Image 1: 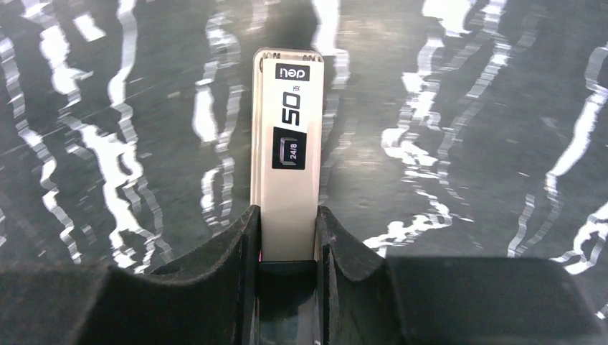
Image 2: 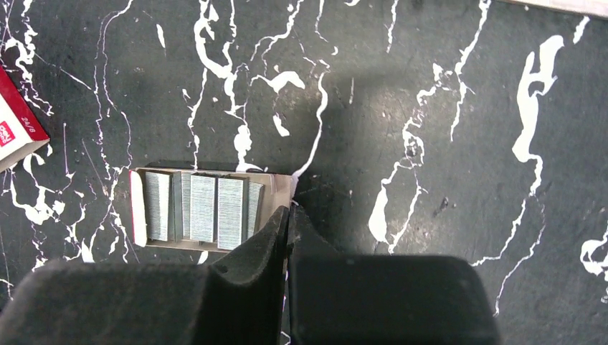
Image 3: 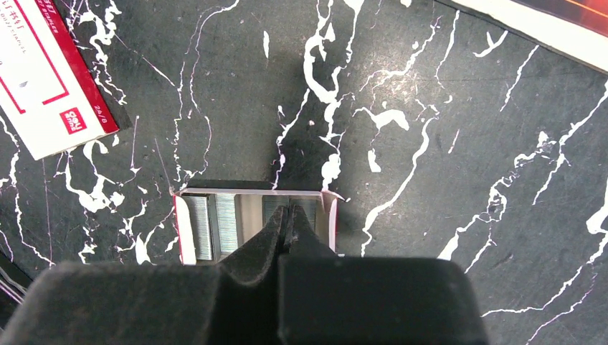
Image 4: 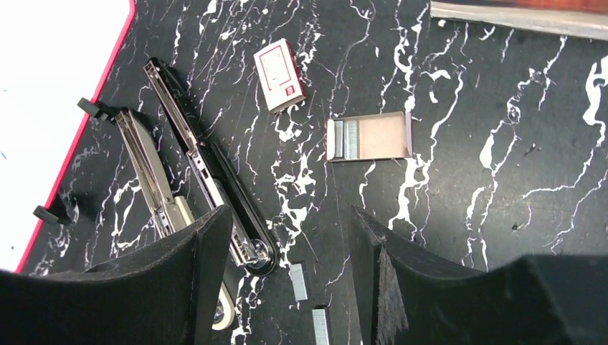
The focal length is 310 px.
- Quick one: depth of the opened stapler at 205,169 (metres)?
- 0.323 m.
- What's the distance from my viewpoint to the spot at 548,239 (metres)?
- 0.226 m.
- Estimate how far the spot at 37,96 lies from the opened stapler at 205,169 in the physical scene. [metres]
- 0.239 m.
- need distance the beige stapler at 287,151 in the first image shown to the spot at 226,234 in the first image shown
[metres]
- 0.044 m.
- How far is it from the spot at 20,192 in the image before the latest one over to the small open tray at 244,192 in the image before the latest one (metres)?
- 0.120 m.
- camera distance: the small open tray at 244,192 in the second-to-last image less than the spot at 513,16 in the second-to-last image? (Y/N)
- N.
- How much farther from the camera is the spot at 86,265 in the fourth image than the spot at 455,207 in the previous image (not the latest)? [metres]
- 0.272 m.
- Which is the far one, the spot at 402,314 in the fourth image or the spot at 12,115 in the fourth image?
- The spot at 12,115 in the fourth image.
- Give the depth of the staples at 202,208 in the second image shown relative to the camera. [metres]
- 0.151 m.
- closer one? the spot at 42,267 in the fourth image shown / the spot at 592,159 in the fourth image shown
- The spot at 592,159 in the fourth image shown.
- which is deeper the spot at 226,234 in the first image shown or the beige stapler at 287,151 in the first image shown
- The beige stapler at 287,151 in the first image shown.
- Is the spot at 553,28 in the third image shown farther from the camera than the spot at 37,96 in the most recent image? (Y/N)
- N.
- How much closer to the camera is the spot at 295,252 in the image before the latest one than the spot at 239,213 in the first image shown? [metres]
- 0.093 m.
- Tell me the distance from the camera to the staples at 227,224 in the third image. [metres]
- 0.151 m.
